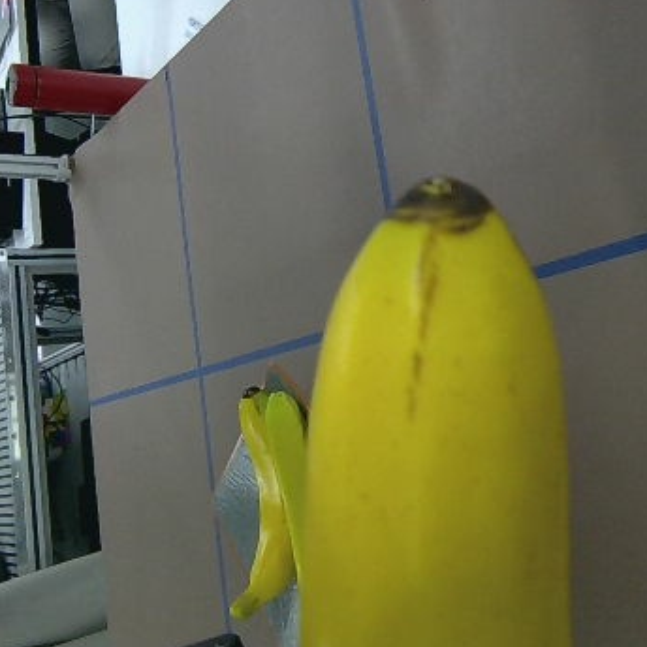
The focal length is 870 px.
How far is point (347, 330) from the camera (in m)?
0.132
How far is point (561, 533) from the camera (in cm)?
12.2
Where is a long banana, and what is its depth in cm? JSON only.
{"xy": [439, 514], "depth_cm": 11.6}
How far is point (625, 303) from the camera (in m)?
0.558
